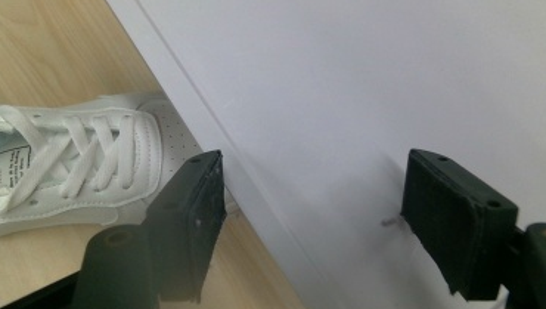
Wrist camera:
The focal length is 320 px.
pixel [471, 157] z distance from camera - 10.8 cm
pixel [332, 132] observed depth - 11.4 cm
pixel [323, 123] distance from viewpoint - 11.5 cm
